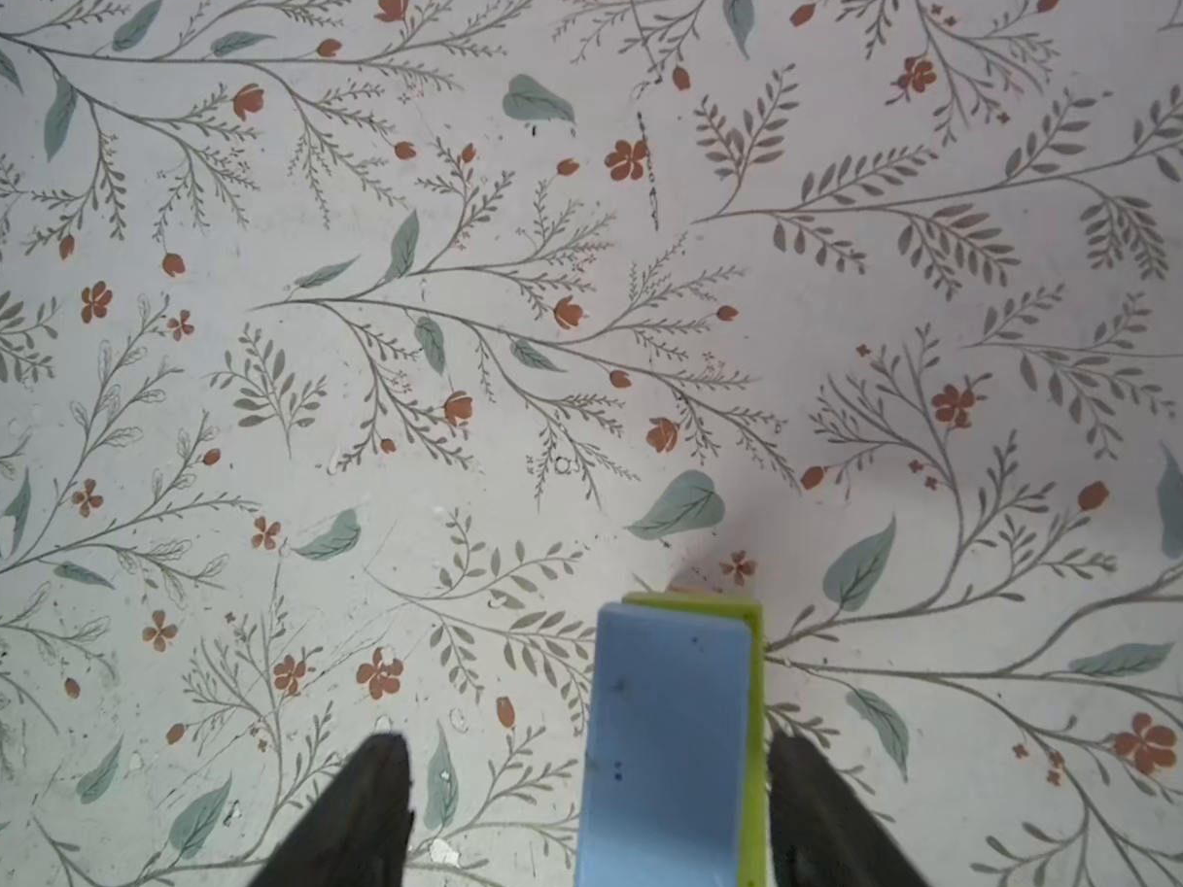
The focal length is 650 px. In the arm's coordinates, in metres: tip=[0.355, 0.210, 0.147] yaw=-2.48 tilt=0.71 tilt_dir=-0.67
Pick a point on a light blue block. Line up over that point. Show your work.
Light blue block: pixel (661, 795)
Spot straight below the gripper: (611, 726)
Error right in the image: about 0.010 m
Error up in the image: about -0.010 m
Image right, in the arm's axes = (cos(yaw), sin(yaw)) = (cos(-2.48), sin(-2.48)) = (-0.789, -0.614)
Image up, in the arm's axes = (-sin(yaw), cos(yaw)) = (0.614, -0.789)
Move = error right * image right + error up * image up = 0.010 * (-0.789, -0.614) + (-0.010) * (0.614, -0.789) = (-0.014, 0.002) m
Goal = tip + move = (0.355, 0.210) + (-0.014, 0.002) = (0.341, 0.212) m
Distance to move = sqrt((-0.014)^2 + 0.002^2) = 0.014 m
Already lined up (within 0.02 m)? 0.014 < 0.02, so yes
